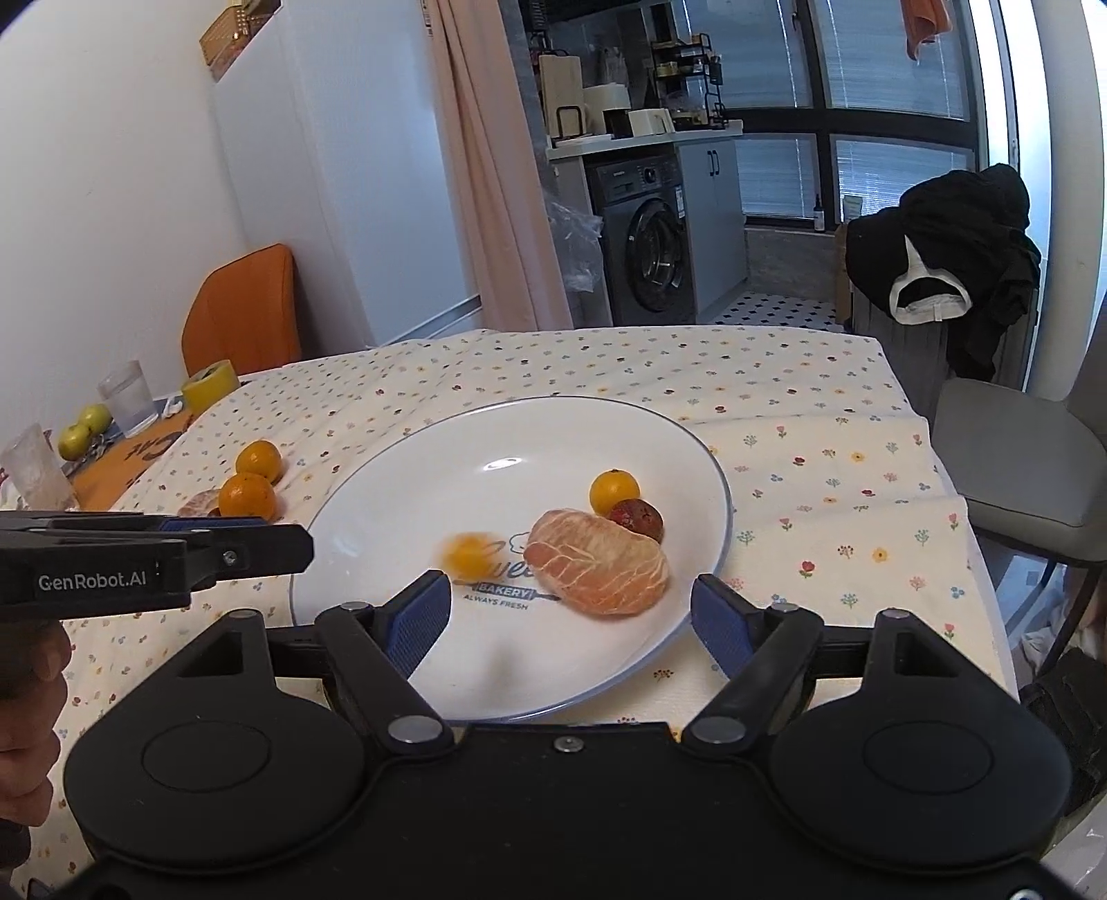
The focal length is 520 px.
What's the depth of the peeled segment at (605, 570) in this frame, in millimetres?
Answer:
200 mm
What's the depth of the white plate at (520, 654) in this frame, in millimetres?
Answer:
202 mm
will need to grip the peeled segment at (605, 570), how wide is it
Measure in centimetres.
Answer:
3.9 cm
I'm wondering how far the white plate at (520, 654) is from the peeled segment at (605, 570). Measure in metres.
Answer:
0.051 m
